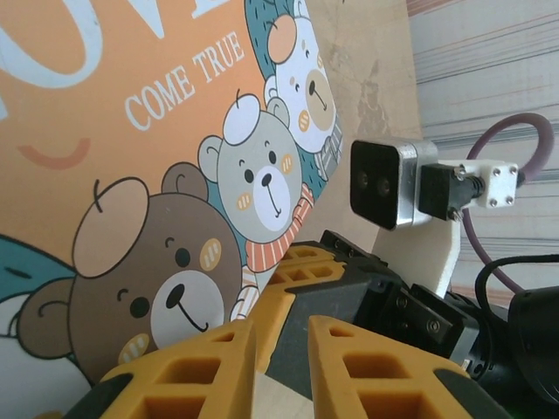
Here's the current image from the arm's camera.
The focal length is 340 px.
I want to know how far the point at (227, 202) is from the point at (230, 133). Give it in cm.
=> 2.0 centimetres
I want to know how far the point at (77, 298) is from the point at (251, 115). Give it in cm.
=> 7.0 centimetres
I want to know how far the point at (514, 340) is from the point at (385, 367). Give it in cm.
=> 13.6 centimetres
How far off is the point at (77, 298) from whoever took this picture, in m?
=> 0.065 metres
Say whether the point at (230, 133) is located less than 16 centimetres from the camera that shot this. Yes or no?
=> yes
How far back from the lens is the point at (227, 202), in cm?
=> 9.9 centimetres
